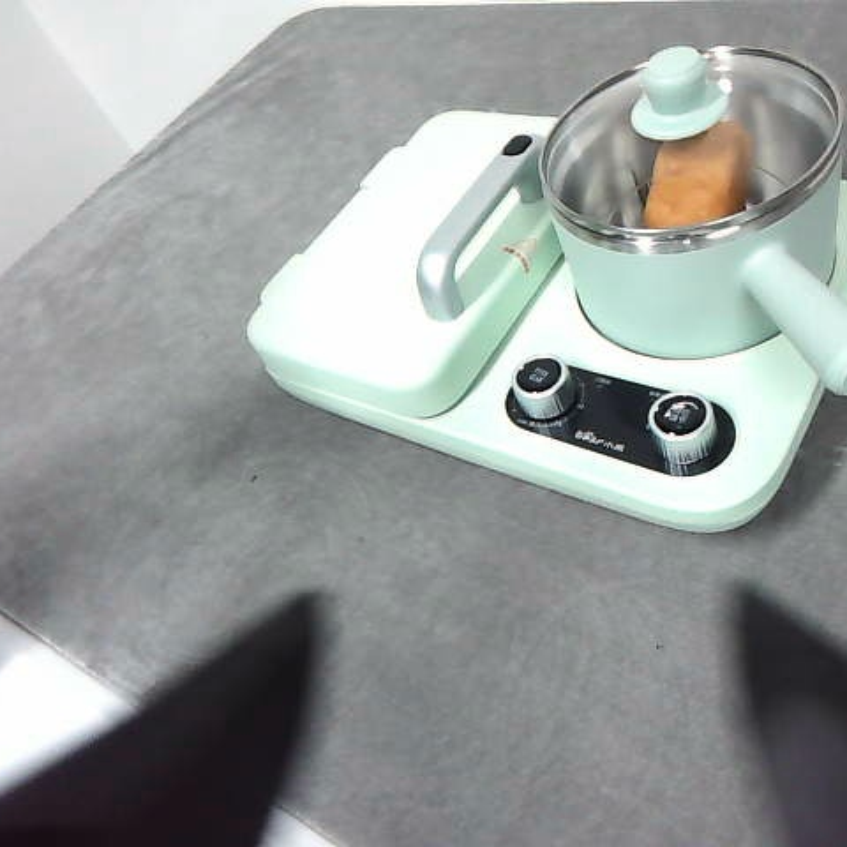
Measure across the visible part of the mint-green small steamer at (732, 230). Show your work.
Actual size ≈ 14.0 cm
Edges: (568, 264), (836, 209)
Size in pixels = √((836 - 568)² + (264 - 209)²) = 274 px
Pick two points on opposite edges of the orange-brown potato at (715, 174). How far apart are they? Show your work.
Actual size ≈ 5.1 cm
Edges: (653, 174), (749, 174)
Size in pixels = 749 - 653 = 96 px
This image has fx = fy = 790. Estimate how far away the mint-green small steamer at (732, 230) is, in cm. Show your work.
Depth = focal length × actual size / size in pixels = 790 × 14.0 / 274 = 40.4 cm
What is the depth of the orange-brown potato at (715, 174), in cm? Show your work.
Depth = focal length × actual size / size in pixels = 790 × 5.1 / 96 = 42.0 cm
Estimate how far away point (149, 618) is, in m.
0.51
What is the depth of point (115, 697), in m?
0.48
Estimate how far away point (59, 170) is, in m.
1.46
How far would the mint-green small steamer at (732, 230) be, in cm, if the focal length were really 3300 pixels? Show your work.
Depth = focal length × actual size / size in pixels = 3300 × 14.0 / 274 = 168.6 cm
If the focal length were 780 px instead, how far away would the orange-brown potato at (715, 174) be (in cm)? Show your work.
Depth = focal length × actual size / size in pixels = 780 × 5.1 / 96 = 41.4 cm
